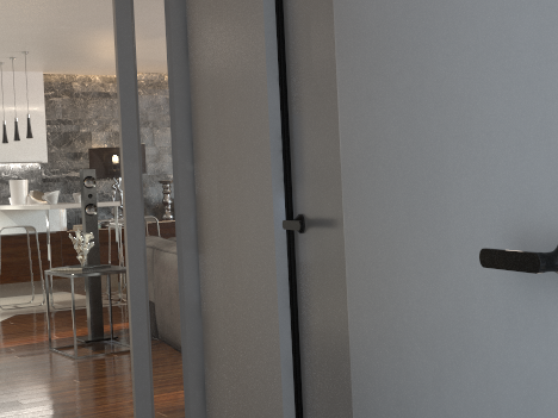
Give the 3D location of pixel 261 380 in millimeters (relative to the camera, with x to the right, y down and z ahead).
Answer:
(-52, 566, 3537)

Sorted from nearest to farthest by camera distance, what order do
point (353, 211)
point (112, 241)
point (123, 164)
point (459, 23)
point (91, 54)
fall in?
1. point (459, 23)
2. point (353, 211)
3. point (123, 164)
4. point (91, 54)
5. point (112, 241)

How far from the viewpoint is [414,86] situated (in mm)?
1813

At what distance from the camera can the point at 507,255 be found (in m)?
1.41

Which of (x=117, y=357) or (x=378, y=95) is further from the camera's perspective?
(x=117, y=357)

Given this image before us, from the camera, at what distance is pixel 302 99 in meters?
3.15

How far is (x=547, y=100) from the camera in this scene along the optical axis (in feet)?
4.58

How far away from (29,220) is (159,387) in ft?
27.1

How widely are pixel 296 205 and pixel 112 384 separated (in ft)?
10.8

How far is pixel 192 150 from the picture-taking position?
171 inches

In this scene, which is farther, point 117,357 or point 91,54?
point 91,54

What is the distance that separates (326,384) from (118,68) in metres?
1.72

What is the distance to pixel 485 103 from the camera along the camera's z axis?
1.57m

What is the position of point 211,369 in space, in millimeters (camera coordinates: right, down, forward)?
(-254, 629, 4231)

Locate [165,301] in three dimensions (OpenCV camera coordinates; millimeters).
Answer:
(-438, 367, 4314)

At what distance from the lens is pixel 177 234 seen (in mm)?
4336

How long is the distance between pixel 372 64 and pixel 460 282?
512mm

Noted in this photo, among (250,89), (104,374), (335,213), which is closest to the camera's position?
(335,213)

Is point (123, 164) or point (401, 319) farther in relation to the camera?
point (123, 164)

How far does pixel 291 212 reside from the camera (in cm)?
329

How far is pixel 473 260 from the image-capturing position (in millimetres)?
1632

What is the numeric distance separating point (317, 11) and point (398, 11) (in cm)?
114

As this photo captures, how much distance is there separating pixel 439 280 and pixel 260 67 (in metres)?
1.73
